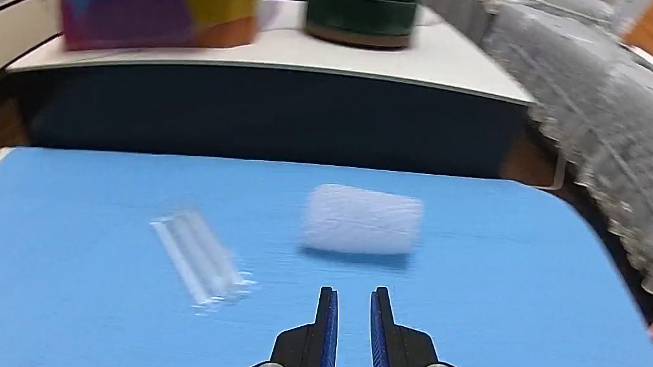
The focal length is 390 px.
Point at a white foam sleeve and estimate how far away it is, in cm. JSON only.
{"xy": [362, 220], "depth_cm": 28.2}
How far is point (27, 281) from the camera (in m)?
0.212
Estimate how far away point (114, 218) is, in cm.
28.2
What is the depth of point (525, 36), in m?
1.266
